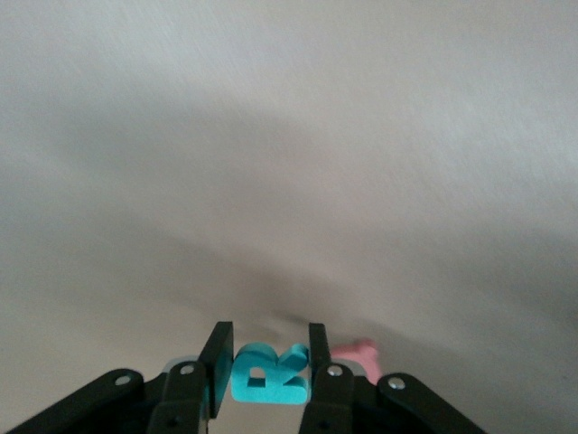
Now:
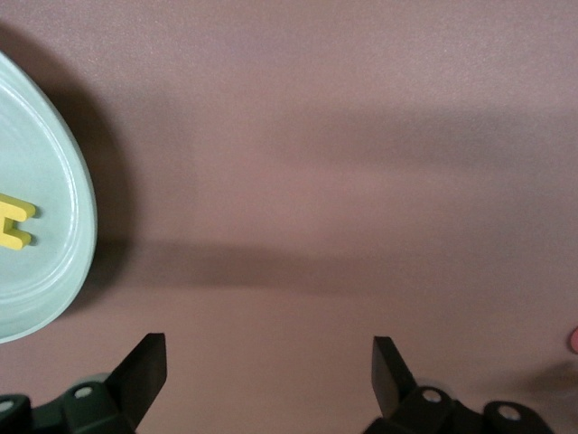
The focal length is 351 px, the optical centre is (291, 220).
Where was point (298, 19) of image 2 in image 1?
out of view
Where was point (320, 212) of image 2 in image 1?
[44, 73]
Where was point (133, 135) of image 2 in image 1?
out of view
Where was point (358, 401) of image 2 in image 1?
[60, 349]
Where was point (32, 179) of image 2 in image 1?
out of view
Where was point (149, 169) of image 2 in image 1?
out of view
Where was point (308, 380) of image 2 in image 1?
[7, 294]
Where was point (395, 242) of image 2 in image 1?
[122, 142]
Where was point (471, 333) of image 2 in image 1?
[201, 305]
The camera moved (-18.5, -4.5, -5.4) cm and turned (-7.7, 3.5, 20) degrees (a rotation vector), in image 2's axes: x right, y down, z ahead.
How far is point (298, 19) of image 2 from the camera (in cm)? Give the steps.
Match in image 1: out of view, so can't triangulate
Depth by eye: about 18.5 cm
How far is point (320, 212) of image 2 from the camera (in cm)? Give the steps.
Match in image 1: (44, 73)
Lens distortion: small
Corrected for the turn = (44, 73) rotated by (7.7, -3.5, -20) degrees = (-52, 116)
Parallax in x = -52 - 320 = -372 px
Pixels from centre = -52 - 291 = -343 px
Depth = (focal length * move right - pixels from centre * move ahead) / parallax = (351 * (-18.5) - (-343) * (-5.4)) / (-372) = (-6493.5 - 1852.2) / (-372) = -8345.7 / (-372) = 22.4 cm
